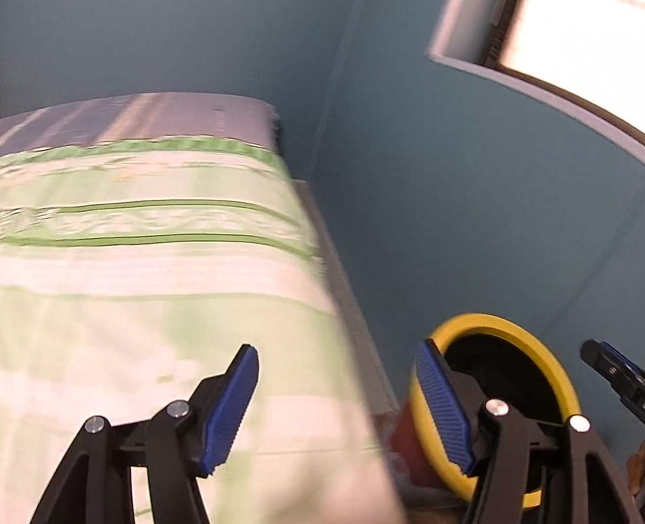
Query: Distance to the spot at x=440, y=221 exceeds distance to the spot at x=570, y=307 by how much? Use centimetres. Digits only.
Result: 32.6
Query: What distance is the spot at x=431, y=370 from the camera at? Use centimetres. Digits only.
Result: 9.1
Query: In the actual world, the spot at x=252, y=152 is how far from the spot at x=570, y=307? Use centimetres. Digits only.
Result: 74.9
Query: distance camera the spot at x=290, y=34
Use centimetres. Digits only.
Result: 117.3
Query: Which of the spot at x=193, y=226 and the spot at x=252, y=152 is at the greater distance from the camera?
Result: spot at x=252, y=152
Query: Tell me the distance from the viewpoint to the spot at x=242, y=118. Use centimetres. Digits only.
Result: 98.2
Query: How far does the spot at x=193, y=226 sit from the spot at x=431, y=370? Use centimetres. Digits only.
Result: 38.8
